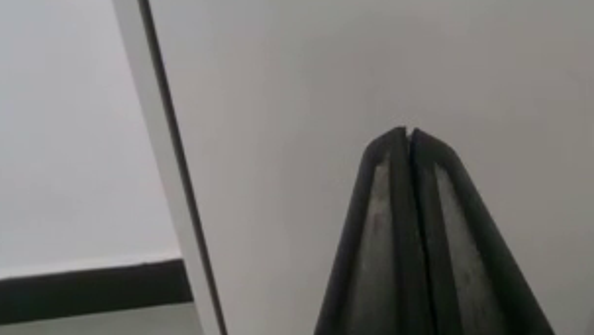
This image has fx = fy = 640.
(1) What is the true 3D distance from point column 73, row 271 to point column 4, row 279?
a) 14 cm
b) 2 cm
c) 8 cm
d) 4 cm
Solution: c
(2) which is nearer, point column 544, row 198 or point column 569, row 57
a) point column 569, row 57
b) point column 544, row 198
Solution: a
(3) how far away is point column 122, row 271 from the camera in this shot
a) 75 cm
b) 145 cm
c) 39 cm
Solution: a
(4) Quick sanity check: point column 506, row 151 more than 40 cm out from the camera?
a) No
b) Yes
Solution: a
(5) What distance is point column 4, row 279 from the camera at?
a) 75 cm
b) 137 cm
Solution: a
